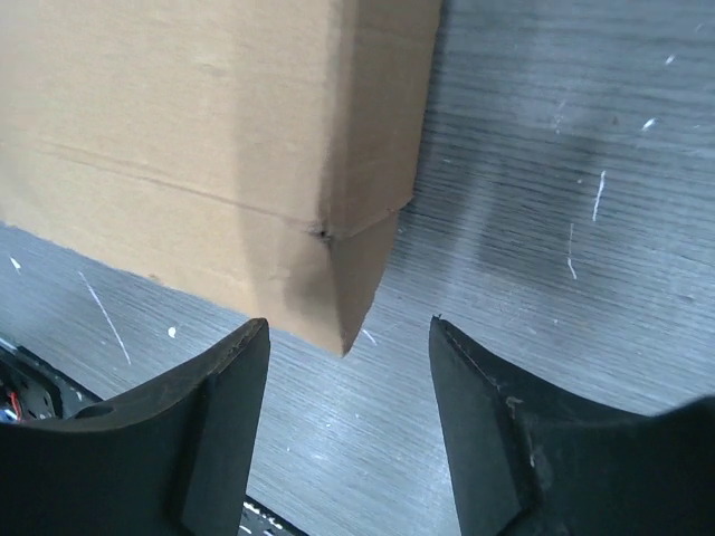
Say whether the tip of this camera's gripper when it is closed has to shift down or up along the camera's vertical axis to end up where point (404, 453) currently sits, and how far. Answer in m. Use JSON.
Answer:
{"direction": "down", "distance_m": 0.076}

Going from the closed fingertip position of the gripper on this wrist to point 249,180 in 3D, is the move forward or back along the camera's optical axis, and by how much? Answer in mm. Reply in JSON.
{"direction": "back", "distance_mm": 19}

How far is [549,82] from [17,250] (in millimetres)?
406

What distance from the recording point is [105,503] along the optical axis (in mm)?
57

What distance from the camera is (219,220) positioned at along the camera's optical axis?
144 millimetres

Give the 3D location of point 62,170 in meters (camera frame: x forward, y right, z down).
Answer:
(0.179, -0.119, -0.042)

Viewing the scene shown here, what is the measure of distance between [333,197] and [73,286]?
0.300 metres

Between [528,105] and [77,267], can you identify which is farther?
[77,267]

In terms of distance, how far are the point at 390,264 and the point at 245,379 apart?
0.308 ft

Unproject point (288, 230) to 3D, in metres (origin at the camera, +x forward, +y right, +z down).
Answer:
(0.131, -0.019, -0.013)

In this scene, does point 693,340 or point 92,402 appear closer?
point 693,340

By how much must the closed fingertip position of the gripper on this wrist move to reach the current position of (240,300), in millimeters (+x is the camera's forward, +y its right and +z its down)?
(11, -38, -8)

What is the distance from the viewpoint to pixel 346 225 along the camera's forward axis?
128 millimetres

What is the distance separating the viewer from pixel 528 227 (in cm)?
15.8

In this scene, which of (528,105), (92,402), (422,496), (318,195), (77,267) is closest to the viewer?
(318,195)

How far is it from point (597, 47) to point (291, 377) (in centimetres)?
20.5

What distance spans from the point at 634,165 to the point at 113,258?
0.202 m

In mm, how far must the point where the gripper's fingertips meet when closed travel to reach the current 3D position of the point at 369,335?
64

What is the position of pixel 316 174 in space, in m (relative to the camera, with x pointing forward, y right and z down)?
(0.119, -0.009, -0.027)

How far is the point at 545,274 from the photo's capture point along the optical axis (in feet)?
0.529

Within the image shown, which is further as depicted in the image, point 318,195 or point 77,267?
point 77,267

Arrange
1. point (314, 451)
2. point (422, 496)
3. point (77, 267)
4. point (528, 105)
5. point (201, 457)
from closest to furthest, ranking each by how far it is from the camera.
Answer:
point (201, 457) → point (528, 105) → point (422, 496) → point (314, 451) → point (77, 267)

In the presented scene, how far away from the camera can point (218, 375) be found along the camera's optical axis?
0.310ft

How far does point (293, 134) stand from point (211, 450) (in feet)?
0.262

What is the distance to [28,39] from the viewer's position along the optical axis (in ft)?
0.518

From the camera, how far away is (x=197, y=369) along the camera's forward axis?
0.099 metres

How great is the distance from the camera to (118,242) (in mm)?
182
